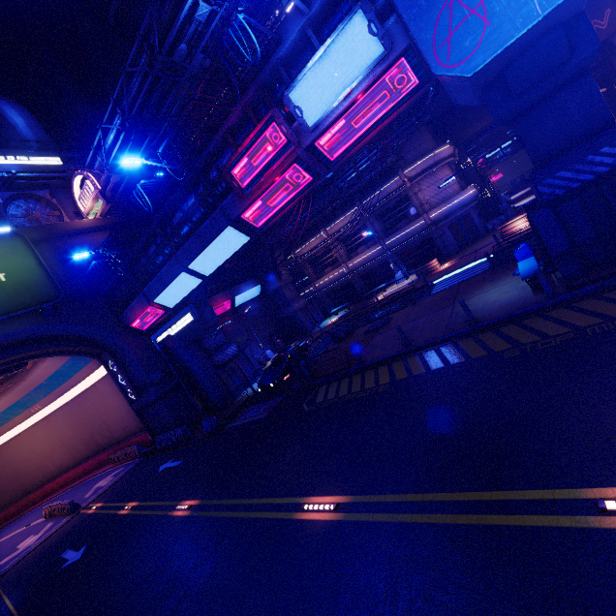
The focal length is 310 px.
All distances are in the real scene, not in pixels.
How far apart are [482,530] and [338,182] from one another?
78.9ft

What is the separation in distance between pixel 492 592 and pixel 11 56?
225 ft

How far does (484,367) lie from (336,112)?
32.6ft

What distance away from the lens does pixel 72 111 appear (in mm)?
39619

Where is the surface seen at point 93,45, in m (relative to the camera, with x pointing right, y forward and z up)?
(-27.76, 40.09, 34.02)

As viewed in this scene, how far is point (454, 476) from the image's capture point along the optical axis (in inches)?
253

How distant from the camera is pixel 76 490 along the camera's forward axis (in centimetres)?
2895

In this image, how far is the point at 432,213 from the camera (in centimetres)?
2866

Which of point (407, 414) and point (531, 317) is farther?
point (531, 317)

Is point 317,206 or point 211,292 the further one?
point 211,292

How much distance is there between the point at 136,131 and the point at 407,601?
2956 cm

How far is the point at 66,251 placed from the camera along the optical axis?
2339 cm

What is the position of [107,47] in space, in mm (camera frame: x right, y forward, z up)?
(-25415, 39182, 32884)

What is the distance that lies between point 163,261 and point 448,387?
17586 mm

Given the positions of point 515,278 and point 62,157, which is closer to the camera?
point 515,278

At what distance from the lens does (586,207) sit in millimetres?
10345

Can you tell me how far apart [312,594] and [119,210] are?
35112 mm

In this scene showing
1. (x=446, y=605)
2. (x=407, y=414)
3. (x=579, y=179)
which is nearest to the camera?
(x=446, y=605)

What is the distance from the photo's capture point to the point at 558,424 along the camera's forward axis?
20.2ft

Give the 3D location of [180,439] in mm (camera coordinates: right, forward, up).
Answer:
(-9095, 22125, -9367)

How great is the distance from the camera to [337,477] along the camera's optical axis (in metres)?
8.60

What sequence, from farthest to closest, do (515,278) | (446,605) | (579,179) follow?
(515,278)
(579,179)
(446,605)

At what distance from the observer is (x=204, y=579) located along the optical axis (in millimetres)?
7817
